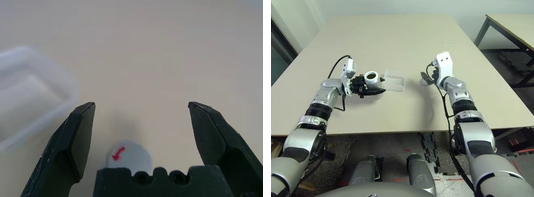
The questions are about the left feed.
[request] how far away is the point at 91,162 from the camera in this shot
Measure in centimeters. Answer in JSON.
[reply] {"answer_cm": 18.3}
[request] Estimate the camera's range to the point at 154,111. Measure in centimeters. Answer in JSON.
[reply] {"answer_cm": 24.5}
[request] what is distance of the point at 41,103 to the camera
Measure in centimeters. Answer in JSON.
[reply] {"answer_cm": 22.1}
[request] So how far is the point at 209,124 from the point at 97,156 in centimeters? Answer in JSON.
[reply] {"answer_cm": 13.8}
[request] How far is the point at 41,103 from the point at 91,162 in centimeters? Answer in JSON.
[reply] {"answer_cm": 10.9}
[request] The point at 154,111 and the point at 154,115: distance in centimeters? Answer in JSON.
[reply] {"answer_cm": 0.8}
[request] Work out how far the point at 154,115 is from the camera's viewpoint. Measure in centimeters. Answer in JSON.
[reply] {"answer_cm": 24.0}
